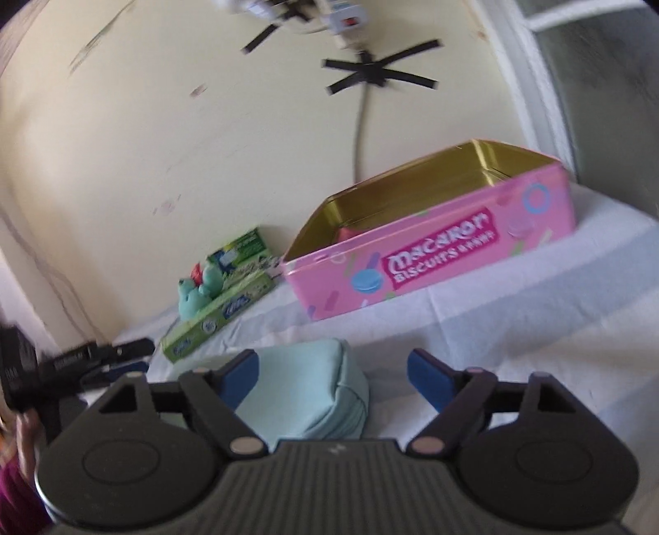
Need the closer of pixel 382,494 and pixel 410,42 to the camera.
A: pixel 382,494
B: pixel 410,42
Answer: A
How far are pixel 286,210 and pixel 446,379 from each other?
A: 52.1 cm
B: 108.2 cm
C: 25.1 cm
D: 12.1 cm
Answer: A
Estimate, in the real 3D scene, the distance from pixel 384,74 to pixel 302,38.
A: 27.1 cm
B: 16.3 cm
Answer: B
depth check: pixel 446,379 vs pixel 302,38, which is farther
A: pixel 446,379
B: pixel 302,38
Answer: B
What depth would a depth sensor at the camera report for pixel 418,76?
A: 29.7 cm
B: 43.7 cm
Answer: B
